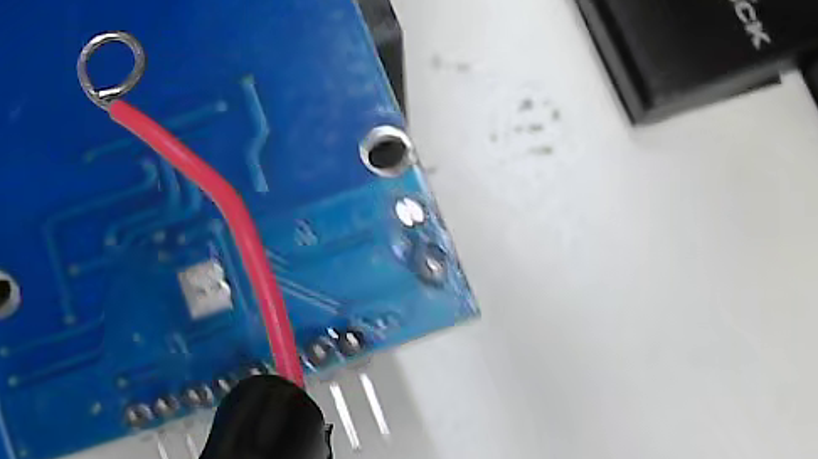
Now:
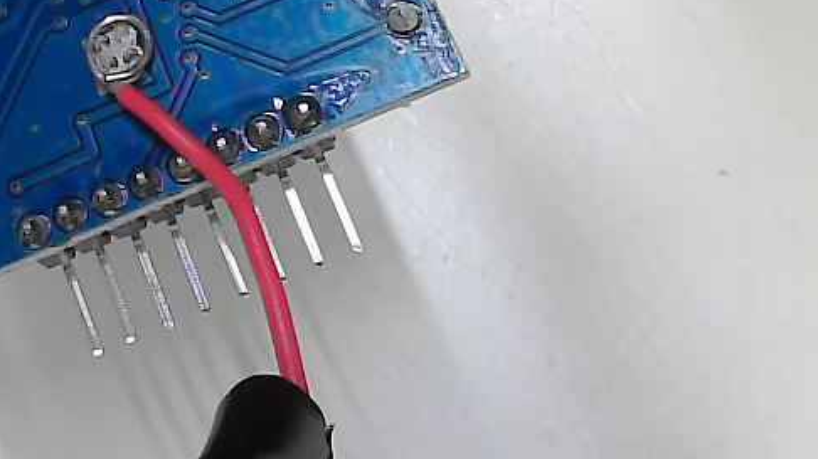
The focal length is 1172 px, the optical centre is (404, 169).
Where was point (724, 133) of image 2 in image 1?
[698, 331]
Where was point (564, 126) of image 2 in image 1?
[563, 323]
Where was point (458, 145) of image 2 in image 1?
[474, 335]
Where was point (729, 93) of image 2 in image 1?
[705, 296]
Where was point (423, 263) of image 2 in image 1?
[439, 430]
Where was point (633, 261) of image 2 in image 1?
[613, 435]
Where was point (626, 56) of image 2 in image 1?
[620, 264]
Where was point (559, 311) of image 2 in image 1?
out of view
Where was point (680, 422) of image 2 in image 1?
out of view
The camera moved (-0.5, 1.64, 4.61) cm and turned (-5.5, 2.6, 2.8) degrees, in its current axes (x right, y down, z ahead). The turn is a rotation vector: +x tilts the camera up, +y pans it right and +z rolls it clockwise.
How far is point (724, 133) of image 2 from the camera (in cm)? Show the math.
In image 1: (698, 331)
Lens distortion: too large to triangulate
Depth by eye ≈ 22.0 cm
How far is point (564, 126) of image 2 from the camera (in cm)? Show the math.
In image 1: (563, 323)
Lens distortion: small
Without the rotation = (563, 323) rotated by (5.5, -2.6, -2.8) degrees = (513, 203)
Disparity in y = 203 − 126 = 77 px
Pixels from centre = 203 − 169 = 34 px
Depth = (focal length × move down − pixels from centre × move ahead) ÷ disparity = (1172 × 1.64 − 34 × 4.61) ÷ 77 = (1922.08 − 156.74) ÷ 77 = 1765.34 ÷ 77 = 22.9 cm
